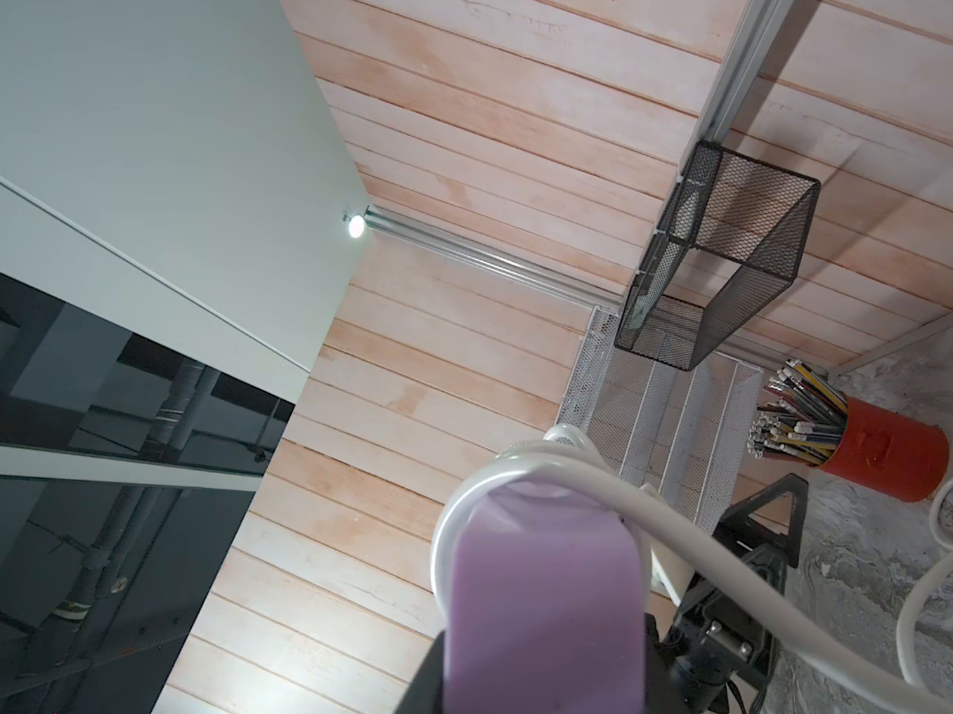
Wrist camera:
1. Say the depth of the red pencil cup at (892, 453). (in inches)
20.8 inches
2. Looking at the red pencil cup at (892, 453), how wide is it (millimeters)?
114 millimeters
